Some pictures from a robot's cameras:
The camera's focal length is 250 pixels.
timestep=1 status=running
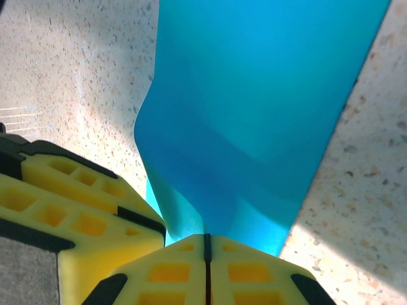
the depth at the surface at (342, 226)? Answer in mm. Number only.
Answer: 87
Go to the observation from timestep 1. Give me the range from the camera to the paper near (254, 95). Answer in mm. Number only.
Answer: 98
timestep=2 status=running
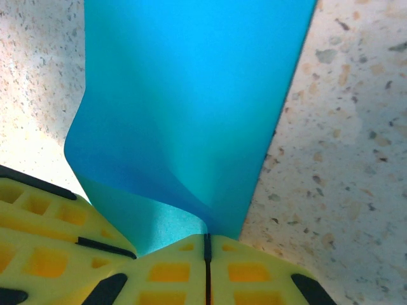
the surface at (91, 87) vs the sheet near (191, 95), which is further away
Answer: surface at (91, 87)
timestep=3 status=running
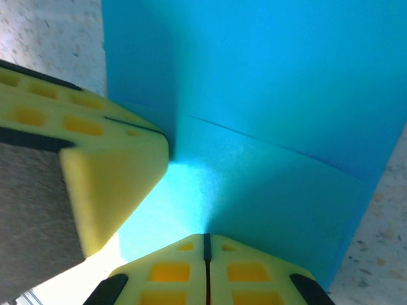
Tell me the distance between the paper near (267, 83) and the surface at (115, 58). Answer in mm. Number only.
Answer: 60
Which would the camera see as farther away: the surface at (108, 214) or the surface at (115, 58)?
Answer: surface at (115, 58)
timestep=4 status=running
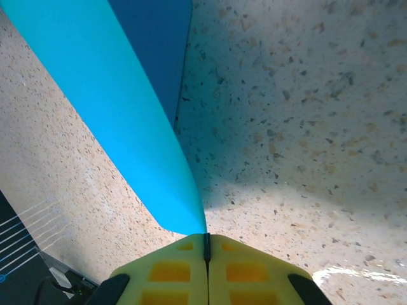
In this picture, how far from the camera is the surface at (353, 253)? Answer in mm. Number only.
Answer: 96
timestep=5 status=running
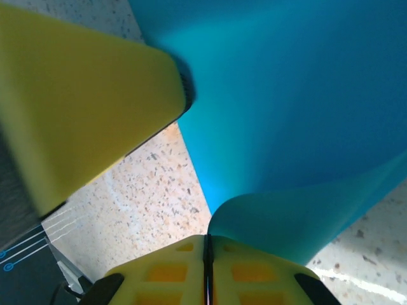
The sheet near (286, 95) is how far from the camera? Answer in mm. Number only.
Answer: 77
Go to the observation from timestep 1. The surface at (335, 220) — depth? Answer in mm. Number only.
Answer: 88
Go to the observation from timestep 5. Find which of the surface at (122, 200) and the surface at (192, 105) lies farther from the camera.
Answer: surface at (122, 200)
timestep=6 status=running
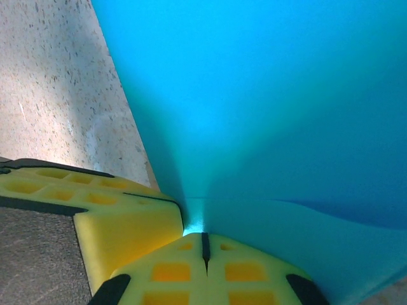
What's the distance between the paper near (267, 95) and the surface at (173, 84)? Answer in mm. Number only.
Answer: 33
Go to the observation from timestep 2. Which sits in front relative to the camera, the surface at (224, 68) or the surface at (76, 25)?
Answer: surface at (224, 68)
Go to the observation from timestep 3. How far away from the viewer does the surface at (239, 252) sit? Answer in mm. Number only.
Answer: 74
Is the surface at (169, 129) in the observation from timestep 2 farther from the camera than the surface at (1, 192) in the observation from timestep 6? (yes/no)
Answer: yes
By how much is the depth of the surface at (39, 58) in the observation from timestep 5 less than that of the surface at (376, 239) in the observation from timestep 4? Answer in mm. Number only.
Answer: 48
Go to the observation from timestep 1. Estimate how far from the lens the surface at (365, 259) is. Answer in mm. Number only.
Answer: 85
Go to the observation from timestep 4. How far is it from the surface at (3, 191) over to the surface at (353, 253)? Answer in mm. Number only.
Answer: 680
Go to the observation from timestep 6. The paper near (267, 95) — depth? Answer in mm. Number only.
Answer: 59
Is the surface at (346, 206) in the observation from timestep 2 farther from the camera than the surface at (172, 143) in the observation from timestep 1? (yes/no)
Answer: no
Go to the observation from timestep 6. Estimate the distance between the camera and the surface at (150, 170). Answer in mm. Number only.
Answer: 109
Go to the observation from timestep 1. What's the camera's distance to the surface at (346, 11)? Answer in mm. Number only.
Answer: 72
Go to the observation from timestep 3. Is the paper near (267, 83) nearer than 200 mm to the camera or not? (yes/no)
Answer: yes
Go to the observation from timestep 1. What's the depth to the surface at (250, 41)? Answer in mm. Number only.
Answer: 94
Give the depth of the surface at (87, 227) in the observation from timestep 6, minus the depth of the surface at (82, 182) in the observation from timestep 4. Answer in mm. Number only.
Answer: -165
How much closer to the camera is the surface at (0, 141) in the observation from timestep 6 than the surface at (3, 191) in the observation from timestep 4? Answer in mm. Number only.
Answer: 123
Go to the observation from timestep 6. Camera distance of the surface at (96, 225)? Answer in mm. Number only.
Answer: 68
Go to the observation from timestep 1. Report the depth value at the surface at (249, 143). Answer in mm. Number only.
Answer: 105
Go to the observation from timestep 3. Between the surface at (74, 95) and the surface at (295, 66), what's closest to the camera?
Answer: surface at (295, 66)
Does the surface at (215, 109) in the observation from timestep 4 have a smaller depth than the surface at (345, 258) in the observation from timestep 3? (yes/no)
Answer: no
